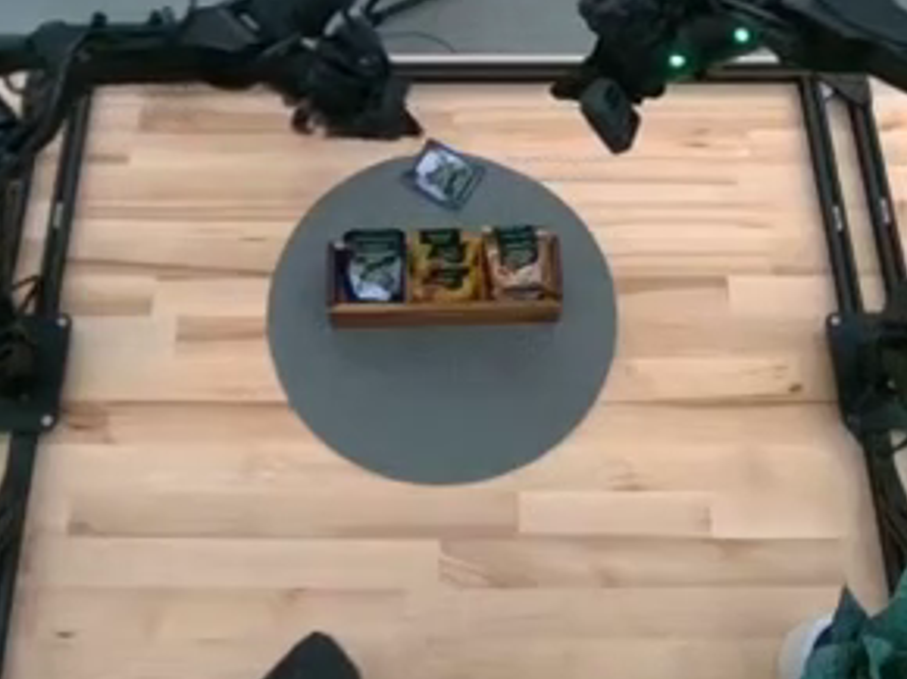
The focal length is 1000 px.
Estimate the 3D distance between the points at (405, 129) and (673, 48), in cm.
34.5
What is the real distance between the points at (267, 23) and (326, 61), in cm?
8.4
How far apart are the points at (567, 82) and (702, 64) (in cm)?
12.7
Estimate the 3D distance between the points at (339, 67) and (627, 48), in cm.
32.9
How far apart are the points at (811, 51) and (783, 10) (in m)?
0.039
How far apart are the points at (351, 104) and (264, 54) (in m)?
0.134
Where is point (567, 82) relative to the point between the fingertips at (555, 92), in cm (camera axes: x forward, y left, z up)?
-2.9, -0.8, 0.5
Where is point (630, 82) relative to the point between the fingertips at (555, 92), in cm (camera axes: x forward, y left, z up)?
-8.5, -5.2, -0.3
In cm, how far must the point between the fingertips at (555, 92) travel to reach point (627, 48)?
11.3
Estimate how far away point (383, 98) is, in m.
0.968
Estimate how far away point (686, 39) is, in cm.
78.4
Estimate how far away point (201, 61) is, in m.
0.873
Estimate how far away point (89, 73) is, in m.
0.770
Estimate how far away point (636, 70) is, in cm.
82.0
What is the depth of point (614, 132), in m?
0.789
